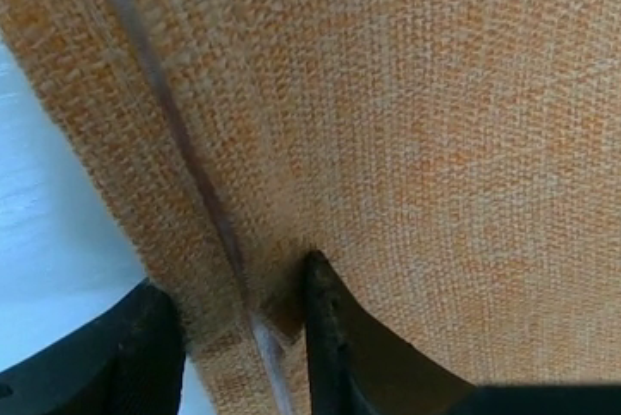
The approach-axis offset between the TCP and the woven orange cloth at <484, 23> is 0.02 meters.
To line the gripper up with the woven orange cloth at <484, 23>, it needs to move 0.04 meters to the right.
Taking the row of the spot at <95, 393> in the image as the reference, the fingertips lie above it.
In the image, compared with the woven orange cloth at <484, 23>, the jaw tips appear lower.
